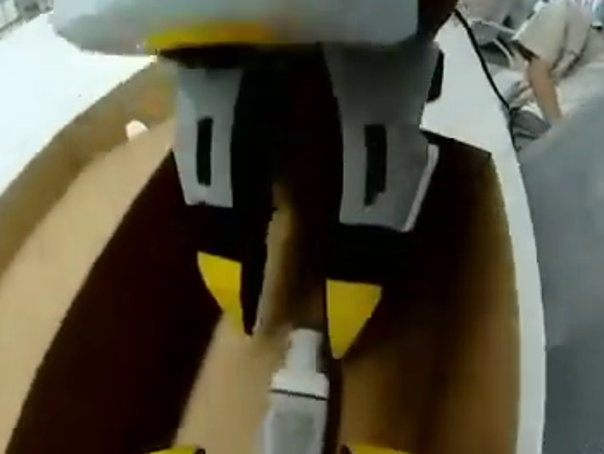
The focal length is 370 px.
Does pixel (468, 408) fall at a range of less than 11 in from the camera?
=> yes
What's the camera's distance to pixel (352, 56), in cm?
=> About 9.6 cm.
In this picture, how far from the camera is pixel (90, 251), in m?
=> The camera is 0.122 m from pixel (90, 251).
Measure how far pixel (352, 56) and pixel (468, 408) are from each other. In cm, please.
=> Around 13.5 cm, point to point.
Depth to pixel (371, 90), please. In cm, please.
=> Around 10.0 cm.
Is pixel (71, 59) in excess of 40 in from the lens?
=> no
